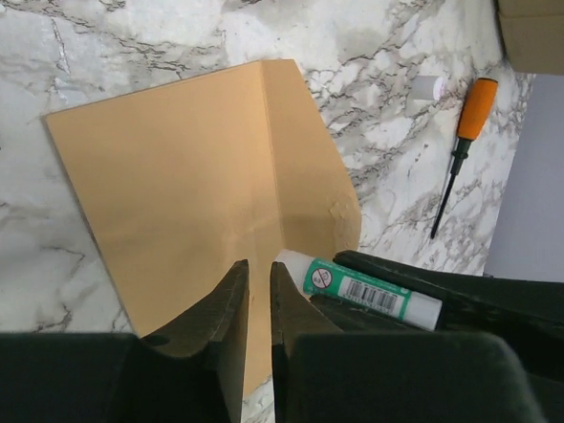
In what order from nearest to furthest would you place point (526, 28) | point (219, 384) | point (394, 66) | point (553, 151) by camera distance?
point (219, 384) → point (394, 66) → point (526, 28) → point (553, 151)

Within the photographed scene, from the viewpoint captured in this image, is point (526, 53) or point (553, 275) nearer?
point (526, 53)

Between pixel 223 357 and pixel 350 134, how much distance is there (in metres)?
0.229

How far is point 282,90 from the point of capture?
0.699ft

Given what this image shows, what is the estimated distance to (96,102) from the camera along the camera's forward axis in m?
0.149

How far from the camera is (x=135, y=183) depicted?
0.554ft

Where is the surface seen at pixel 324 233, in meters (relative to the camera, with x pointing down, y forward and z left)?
(0.014, 0.247, -0.028)

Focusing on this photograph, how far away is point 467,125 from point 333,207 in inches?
10.36

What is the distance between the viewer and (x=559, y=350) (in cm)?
14.9

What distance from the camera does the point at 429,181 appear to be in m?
0.413

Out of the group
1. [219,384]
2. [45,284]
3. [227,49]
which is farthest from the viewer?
[227,49]

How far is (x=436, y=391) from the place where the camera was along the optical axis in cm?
3.1

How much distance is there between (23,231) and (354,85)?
219 millimetres

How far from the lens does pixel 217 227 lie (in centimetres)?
21.0

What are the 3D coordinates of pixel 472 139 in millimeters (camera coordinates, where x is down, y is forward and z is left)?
(-80, 421, -213)

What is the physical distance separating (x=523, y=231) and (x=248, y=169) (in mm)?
672

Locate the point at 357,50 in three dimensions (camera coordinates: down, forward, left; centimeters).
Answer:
(-11.1, 26.1, -5.2)

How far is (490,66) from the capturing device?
0.455m

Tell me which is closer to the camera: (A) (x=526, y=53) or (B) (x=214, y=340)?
(B) (x=214, y=340)

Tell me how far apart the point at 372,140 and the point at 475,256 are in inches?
17.93

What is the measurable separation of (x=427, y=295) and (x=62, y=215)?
15.9 centimetres

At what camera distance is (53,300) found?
156 millimetres

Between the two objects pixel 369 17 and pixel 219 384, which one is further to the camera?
pixel 369 17
